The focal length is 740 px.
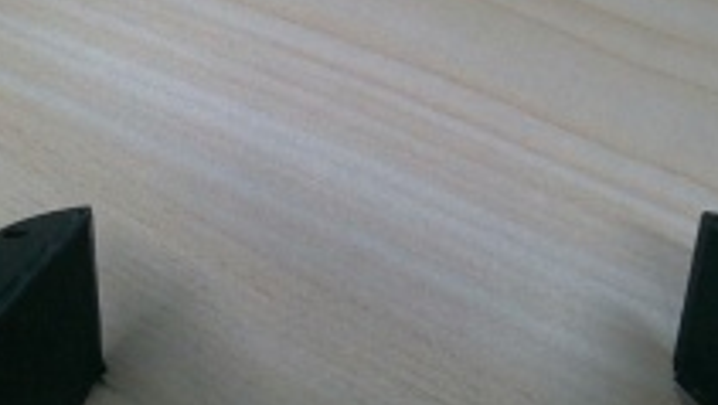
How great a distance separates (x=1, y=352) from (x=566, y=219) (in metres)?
0.083

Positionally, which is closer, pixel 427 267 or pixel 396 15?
pixel 427 267

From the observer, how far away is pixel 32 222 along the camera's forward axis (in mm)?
79

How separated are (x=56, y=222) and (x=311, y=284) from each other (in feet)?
0.132

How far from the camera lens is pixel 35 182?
11.4cm

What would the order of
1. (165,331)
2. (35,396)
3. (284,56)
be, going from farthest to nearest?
(284,56), (165,331), (35,396)

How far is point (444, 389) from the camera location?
10.2 centimetres

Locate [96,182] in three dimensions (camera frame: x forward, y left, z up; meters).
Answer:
(0.114, 0.041, 0.003)

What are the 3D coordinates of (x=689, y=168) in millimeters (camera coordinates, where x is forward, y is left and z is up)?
(121, -53, 5)

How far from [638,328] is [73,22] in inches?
4.18

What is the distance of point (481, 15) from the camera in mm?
135

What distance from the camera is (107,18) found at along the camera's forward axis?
13.0 cm

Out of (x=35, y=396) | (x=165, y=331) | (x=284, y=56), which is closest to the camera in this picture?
(x=35, y=396)

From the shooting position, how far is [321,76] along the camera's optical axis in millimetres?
126

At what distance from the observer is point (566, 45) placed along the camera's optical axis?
0.132 metres

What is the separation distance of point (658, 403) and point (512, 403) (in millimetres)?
20

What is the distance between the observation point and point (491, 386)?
103 millimetres

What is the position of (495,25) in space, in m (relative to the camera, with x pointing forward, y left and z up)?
(0.134, -0.024, 0.032)

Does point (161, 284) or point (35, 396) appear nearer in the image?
point (35, 396)

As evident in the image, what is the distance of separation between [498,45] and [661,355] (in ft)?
0.190

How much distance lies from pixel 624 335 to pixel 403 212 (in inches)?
1.42

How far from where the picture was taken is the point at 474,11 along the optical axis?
0.444 ft
